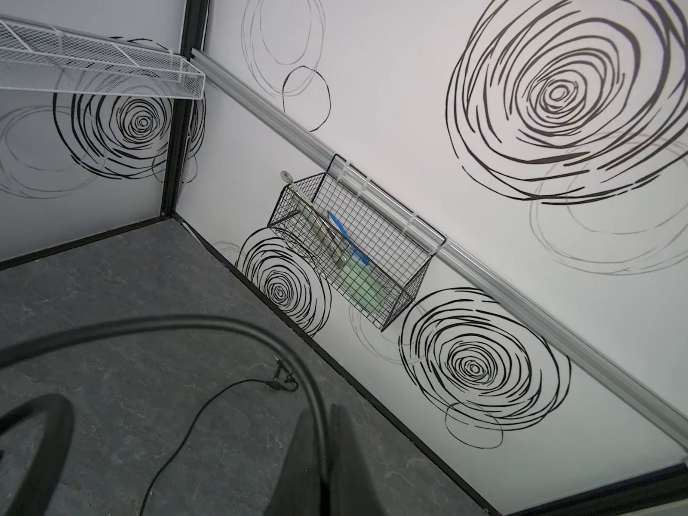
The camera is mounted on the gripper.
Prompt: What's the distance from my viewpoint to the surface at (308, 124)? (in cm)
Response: 60.9 cm

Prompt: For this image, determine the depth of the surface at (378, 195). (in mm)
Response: 555 mm

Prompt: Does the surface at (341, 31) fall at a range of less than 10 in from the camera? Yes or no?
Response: No

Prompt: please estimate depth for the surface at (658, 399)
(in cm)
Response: 50.7 cm

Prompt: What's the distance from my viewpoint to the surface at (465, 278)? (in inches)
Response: 23.0 in

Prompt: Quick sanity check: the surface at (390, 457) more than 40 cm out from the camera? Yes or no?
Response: Yes

